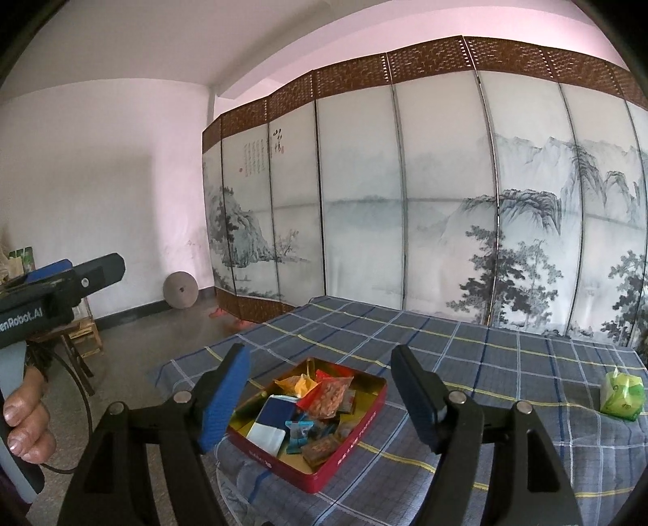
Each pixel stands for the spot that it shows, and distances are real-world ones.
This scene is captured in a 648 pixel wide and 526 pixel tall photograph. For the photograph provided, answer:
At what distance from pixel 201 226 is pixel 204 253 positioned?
1.178 feet

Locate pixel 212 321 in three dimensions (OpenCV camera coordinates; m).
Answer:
(-1.098, 0.427, 2.381)

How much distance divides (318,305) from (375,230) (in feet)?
2.01

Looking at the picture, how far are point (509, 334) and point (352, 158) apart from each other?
3.813 feet

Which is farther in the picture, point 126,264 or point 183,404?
point 126,264

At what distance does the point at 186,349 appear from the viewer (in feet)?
5.99

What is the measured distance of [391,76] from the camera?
1010mm

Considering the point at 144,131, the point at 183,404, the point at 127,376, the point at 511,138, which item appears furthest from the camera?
the point at 144,131

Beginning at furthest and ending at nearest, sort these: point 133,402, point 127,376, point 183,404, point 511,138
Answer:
point 127,376, point 133,402, point 511,138, point 183,404

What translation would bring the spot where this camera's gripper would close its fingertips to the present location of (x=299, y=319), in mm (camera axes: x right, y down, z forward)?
(-66, 95, 691)

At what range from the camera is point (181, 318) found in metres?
2.51

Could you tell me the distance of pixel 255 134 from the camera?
1662mm

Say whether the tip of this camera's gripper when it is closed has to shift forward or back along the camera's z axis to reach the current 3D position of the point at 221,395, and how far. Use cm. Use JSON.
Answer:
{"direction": "back", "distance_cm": 5.1}

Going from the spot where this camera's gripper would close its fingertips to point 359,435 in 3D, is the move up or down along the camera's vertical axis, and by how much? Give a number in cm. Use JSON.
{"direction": "down", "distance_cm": 19.6}

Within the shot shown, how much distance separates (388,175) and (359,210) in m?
0.26

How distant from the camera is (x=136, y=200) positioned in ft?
7.38

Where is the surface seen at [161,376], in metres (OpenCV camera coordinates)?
(-0.396, 0.243, 0.501)

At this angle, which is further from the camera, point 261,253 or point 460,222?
point 261,253

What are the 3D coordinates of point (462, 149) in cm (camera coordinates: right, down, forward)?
(67.6, -61.4, 91.1)

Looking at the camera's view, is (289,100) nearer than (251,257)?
Yes

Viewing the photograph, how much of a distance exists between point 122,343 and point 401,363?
270.7 cm

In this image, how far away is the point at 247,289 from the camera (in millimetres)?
2110

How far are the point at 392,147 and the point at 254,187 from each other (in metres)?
1.09

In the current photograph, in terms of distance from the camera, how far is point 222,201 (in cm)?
199.0

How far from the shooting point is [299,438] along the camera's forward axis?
0.31m

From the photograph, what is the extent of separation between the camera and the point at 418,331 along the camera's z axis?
2.222 ft

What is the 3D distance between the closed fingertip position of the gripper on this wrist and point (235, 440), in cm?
29.7
